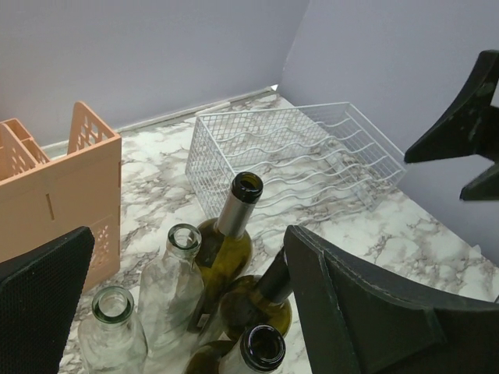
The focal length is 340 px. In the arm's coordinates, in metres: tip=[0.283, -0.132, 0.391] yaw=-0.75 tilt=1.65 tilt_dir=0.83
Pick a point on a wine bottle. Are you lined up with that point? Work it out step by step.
Wine bottle: at (253, 356)
Going straight down, the gripper lands: below the picture
Gap right in the picture ≈ 0.055 m
Gap up in the picture ≈ -0.019 m, ignoring height (the point only appears above the landing spot because of the viewpoint)
Picture right, in the arm's axes = (cos(yaw), sin(yaw)) = (cos(-0.75), sin(-0.75)) = (0.732, -0.682)
Picture up, in the arm's axes = (-sin(yaw), cos(yaw)) = (0.682, 0.732)
Move = gap right × picture right + gap up × picture up = 0.055 × (0.732, -0.682) + (-0.019) × (0.682, 0.732) = (0.027, -0.051) m
Goal = tip + move = (0.283, -0.132) + (0.027, -0.051) = (0.310, -0.183) m
Distance to move = √(0.027² + (-0.051)²) = 0.058 m
Lined up (within 0.02 m)? 0.058 ≥ 0.02, so no
